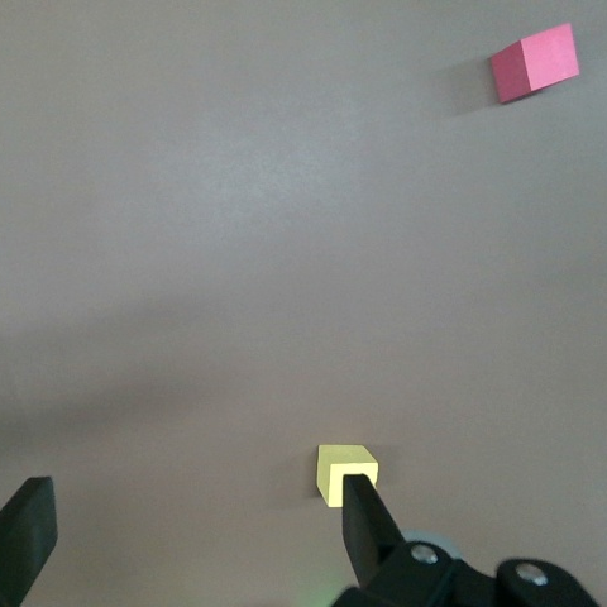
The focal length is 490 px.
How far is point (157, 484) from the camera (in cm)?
66.0
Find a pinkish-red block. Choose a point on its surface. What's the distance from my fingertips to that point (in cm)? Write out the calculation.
Where the fingertips would meet: at (199, 483), depth ≈ 16.4 cm
Pinkish-red block: at (541, 60), depth ≈ 55.5 cm
Forward = object depth - fingertip depth = 55.5 - 16.4 = 39.1 cm
Right of the fingertips ≈ 36.6 cm
Down from the fingertips ≈ -34.1 cm
Distance = √(forward² + right² + down²) = √(39.1² + 36.6² + (-34.1)²) = 63.5 cm
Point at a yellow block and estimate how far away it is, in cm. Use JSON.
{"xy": [339, 460], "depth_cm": 62.9}
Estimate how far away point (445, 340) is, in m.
0.660
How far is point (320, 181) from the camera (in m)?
0.615
